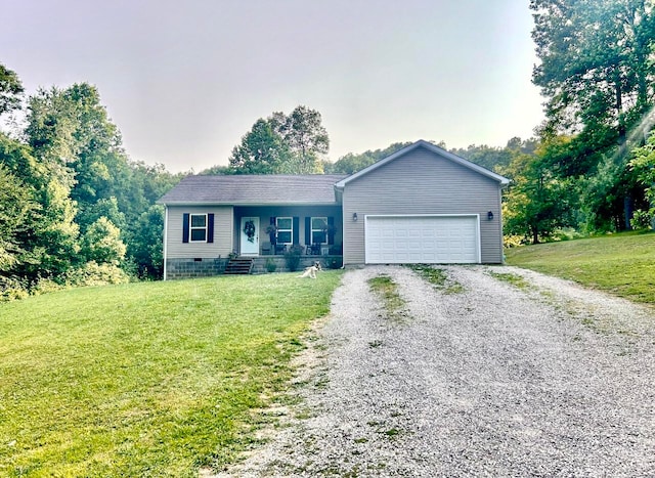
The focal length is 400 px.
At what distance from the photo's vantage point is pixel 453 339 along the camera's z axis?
595 centimetres

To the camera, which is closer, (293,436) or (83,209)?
(293,436)

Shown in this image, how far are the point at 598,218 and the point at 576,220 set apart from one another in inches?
211

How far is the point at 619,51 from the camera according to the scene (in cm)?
2069

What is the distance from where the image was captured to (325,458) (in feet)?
10.2

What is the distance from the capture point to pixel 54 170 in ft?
72.2

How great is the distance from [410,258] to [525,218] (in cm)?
1541

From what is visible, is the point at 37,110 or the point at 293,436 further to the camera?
the point at 37,110

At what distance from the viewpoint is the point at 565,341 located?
561cm

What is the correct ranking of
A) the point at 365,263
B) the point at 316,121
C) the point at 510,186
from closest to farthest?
1. the point at 365,263
2. the point at 510,186
3. the point at 316,121

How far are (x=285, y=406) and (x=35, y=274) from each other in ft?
63.2

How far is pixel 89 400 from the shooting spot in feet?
14.5

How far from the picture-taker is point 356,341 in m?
6.03

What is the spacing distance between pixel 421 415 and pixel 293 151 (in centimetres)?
3922

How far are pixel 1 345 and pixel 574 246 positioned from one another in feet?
68.9

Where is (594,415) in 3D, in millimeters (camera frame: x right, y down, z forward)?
(2365, 1561, 3539)

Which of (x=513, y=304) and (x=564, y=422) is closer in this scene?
(x=564, y=422)

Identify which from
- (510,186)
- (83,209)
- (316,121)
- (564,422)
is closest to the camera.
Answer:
(564,422)

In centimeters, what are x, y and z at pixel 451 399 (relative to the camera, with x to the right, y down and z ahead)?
(124, 160, 398)

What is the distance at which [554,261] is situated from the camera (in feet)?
49.4

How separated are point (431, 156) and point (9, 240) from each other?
55.7 ft

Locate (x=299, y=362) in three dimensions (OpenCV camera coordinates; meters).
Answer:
(-0.37, 1.63, 5.26)

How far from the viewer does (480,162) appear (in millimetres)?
42062
